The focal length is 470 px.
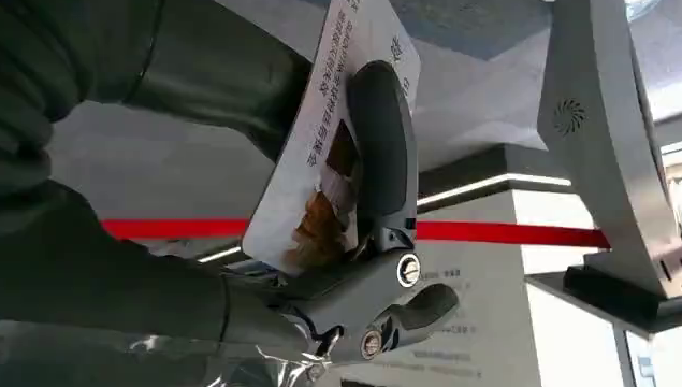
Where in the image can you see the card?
(332, 147)

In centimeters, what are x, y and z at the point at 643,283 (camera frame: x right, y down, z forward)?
(68.4, 20.3, 100.1)

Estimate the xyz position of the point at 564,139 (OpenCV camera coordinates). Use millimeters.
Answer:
(599, -145, 1195)

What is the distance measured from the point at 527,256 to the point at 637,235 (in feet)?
7.016

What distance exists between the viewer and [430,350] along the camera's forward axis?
11.830 feet

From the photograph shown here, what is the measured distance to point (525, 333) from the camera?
9.591 feet

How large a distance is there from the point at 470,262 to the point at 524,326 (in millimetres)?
596

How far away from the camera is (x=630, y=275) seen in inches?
40.44

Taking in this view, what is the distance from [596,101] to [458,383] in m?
2.754

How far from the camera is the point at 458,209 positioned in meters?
3.526

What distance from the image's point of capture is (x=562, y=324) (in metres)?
3.042

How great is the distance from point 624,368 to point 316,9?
338.2 centimetres

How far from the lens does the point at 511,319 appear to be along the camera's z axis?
9.926ft

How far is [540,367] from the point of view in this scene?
110.58 inches

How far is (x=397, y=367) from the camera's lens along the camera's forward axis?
3878mm
